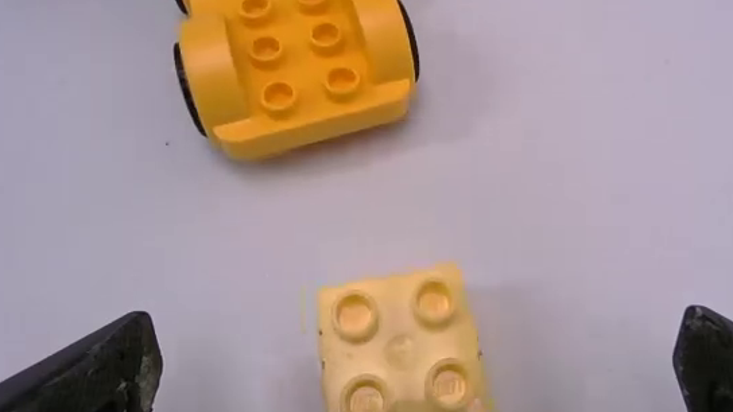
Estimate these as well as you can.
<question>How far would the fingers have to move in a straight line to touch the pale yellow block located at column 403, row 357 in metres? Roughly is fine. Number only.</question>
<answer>0.01</answer>
